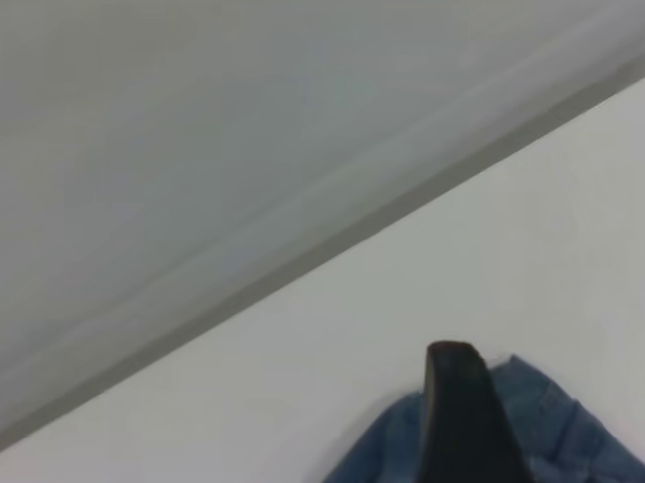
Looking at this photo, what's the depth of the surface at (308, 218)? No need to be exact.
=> Around 74cm.
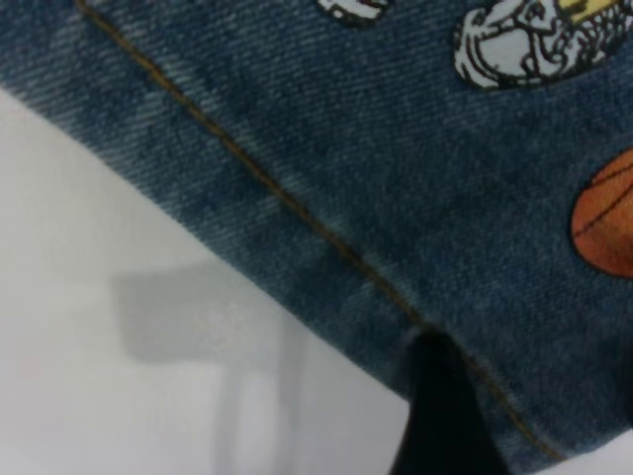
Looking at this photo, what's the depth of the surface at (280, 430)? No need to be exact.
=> Around 15cm.
